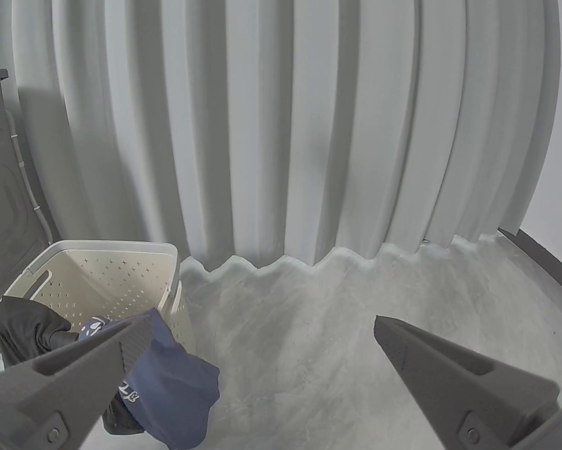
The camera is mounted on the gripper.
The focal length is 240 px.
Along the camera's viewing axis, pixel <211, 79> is 23.0 inches out.
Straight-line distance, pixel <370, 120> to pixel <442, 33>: 16.0 inches.
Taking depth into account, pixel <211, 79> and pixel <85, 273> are 25.6 inches apart.
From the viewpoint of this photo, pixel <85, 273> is 20.5 inches away.
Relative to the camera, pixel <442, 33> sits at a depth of 22.0 inches.
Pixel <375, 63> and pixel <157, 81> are 26.8 inches apart.
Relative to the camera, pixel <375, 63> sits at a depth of 24.8 inches.
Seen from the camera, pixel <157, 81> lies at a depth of 22.5 inches.
